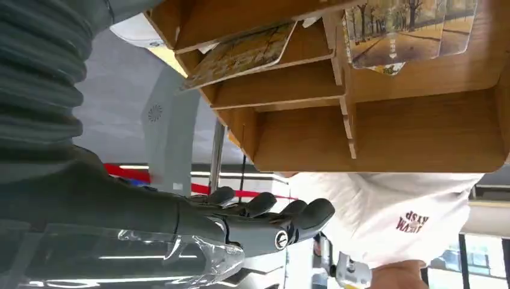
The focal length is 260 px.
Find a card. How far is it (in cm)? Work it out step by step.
Position in the image: (454, 33)
Endpoints: (443, 25), (471, 29)
Size in the image = sqrt((471 - 443)**2 + (29 - 25)**2) = 28 px
Real size ~ 1.7 cm
Distance = focal length * real size / size in the image = 260 * 1.7 / 28 = 15.8 cm
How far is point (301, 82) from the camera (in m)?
0.175
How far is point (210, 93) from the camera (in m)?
0.198
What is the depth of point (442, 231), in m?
0.719
